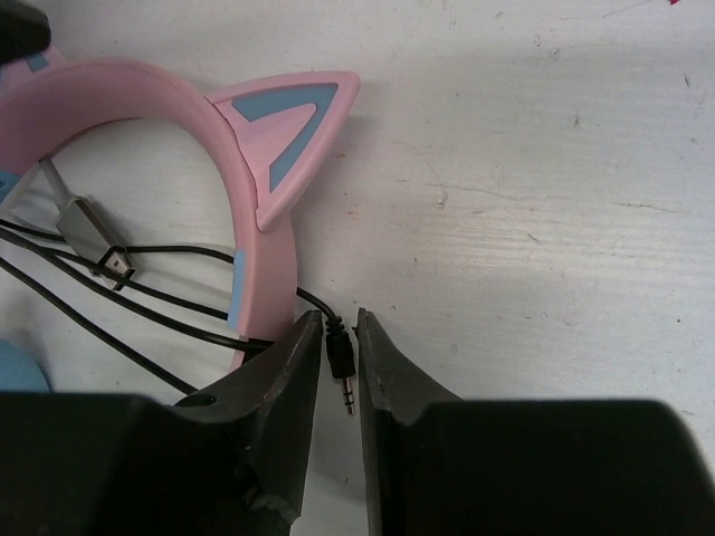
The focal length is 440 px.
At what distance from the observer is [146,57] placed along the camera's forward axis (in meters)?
0.184

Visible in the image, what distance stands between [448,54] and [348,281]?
3.32 inches

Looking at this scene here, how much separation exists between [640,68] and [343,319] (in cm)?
12.1

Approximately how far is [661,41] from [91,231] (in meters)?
0.215

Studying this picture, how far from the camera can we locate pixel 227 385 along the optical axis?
8.5 cm

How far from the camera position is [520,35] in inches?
5.49

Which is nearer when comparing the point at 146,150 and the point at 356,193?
the point at 356,193

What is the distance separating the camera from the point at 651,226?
127 millimetres

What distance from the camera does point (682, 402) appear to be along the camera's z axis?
12.3cm

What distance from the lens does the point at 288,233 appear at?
0.444 ft

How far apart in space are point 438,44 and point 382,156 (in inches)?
1.66

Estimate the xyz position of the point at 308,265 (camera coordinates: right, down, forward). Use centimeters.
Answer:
(-1.8, -0.3, 15.8)

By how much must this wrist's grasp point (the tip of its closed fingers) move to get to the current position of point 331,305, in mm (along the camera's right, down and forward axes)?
(-3, -6, 6)

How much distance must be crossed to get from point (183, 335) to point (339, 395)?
6.8 cm

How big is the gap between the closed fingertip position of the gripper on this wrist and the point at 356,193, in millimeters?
46

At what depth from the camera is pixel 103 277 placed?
0.610 feet

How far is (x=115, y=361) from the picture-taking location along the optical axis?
0.183 m

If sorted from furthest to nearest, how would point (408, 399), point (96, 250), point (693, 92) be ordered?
point (96, 250) → point (693, 92) → point (408, 399)

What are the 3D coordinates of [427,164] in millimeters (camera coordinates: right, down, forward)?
(23, -37, 147)

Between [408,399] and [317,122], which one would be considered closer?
[408,399]

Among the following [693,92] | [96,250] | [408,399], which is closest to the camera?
[408,399]

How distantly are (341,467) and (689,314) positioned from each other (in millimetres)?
118

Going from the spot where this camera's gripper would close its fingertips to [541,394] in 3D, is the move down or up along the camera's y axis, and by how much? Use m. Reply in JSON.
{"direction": "down", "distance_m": 0.020}

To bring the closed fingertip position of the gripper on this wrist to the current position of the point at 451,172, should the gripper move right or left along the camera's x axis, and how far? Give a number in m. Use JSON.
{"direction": "right", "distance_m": 0.037}

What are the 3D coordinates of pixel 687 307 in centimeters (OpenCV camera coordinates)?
(9.4, 0.9, 12.3)

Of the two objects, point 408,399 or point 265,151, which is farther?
point 265,151

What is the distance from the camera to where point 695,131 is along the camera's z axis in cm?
12.4
